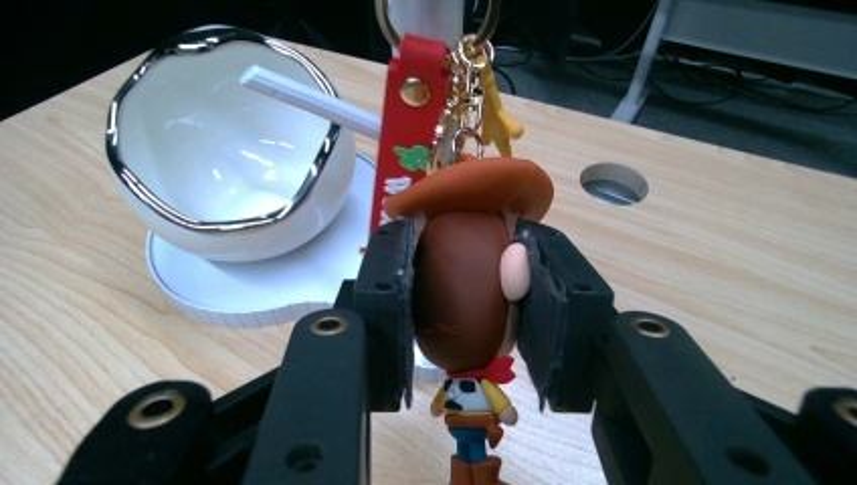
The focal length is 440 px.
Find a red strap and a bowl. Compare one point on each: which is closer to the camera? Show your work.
Red strap: pixel (409, 122), depth: about 12.0 cm
Bowl: pixel (233, 164), depth: about 29.9 cm
Depths: 12.0 < 29.9
Closer: red strap
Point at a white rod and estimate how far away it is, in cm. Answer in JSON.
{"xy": [259, 79], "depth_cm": 12.4}
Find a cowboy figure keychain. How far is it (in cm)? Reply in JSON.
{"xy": [465, 192], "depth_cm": 9.7}
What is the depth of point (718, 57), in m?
1.624
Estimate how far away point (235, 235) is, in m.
0.224
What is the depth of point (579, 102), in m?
1.577
